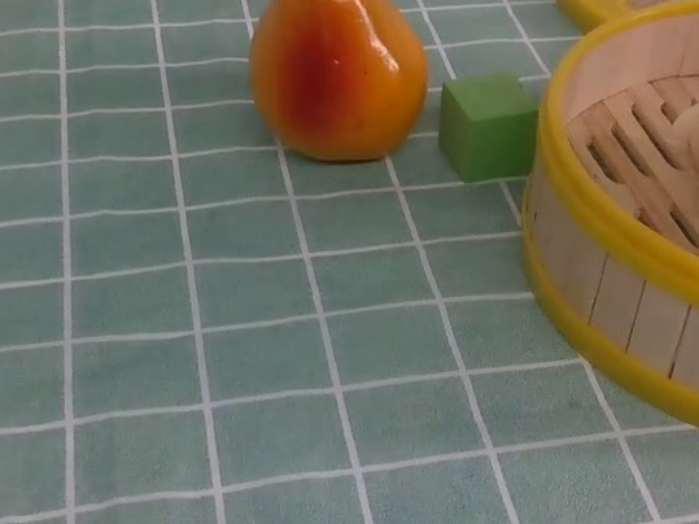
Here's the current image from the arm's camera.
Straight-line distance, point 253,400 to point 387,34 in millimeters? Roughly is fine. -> 177mm
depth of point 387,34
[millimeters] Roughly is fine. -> 509mm
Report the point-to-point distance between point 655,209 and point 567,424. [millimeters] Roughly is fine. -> 104mm
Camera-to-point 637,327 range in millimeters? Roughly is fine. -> 417mm
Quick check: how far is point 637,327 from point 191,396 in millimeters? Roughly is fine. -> 164mm
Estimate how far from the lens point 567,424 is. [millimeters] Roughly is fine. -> 425mm
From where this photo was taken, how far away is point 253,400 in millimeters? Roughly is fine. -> 429mm
